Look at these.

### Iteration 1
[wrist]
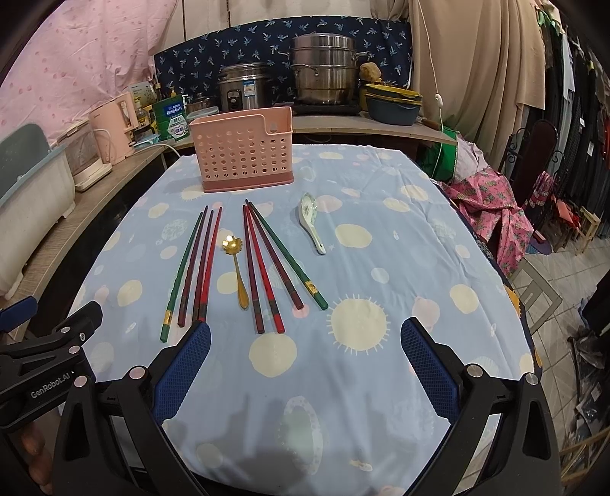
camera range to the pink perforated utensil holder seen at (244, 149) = 0.39m.
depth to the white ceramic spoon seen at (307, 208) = 0.37m.

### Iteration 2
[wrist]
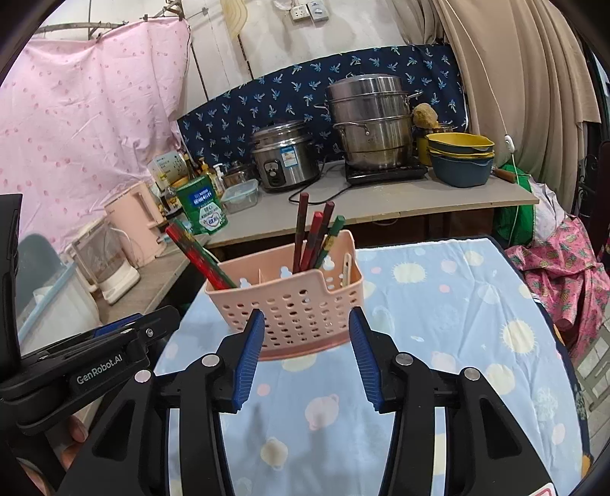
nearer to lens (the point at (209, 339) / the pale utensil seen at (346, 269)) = The pale utensil seen at (346, 269).
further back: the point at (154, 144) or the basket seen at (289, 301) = The point at (154, 144).
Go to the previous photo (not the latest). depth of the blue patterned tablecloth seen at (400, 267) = 0.29m.
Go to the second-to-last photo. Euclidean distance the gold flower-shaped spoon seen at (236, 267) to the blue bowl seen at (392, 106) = 0.80m.
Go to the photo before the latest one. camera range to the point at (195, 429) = 0.15m.
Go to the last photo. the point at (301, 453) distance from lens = 0.20m.
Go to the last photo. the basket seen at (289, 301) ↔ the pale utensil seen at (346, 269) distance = 0.10m.
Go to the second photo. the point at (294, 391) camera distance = 0.28m.
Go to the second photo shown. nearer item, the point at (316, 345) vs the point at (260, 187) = The point at (316, 345).
